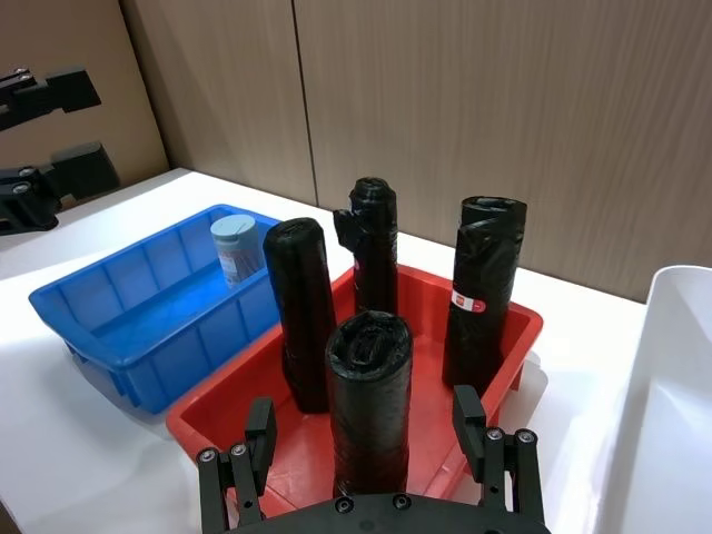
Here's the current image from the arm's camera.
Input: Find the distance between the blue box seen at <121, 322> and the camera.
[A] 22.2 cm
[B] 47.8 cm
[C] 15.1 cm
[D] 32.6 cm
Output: [B]
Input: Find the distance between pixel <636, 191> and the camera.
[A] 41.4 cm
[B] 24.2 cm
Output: [A]
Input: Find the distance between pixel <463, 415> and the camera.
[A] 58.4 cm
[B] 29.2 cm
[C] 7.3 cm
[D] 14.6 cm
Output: [D]
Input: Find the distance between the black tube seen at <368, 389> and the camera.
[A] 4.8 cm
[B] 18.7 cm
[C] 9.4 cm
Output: [B]
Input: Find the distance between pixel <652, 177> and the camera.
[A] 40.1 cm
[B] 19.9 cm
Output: [A]
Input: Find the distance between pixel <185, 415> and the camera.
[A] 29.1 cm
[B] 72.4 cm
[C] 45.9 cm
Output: [A]
